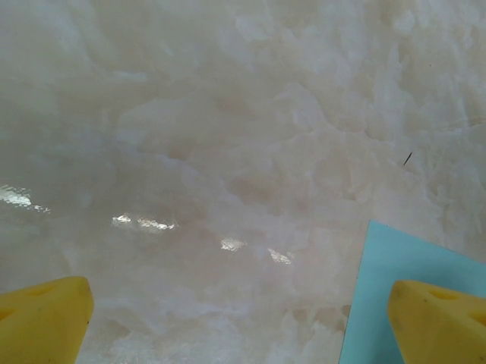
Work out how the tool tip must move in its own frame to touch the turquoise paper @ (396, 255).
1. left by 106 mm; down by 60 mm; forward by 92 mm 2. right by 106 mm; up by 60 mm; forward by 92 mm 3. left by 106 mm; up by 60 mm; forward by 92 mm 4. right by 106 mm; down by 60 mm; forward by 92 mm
4
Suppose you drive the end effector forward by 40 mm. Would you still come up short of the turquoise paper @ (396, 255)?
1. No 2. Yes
2
